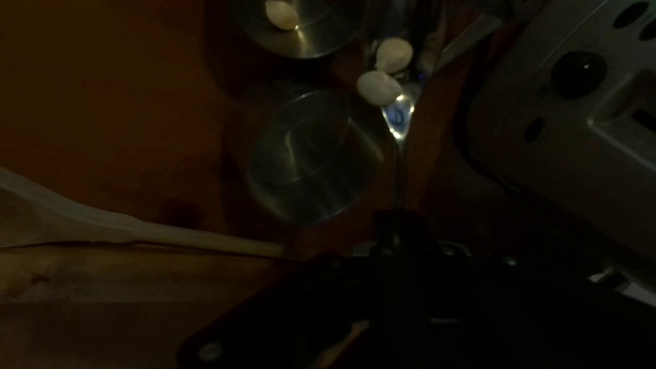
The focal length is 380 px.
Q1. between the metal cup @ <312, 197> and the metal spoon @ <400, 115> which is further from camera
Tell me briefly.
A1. The metal cup sits farther back.

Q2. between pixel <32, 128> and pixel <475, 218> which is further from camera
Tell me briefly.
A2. Pixel <475, 218> sits farther back.

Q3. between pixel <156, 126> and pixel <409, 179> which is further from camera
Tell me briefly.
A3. Pixel <409, 179> sits farther back.

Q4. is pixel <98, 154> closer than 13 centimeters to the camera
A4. no

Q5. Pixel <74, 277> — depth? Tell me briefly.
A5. Pixel <74, 277> sits about 23.5 centimeters away.

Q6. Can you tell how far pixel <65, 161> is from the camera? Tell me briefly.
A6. Somewhere near 21.0 centimeters.

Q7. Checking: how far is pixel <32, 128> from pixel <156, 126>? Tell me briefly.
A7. Close to 5.8 centimeters.

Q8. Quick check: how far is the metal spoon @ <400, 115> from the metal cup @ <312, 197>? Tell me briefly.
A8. I get 9.9 centimeters.

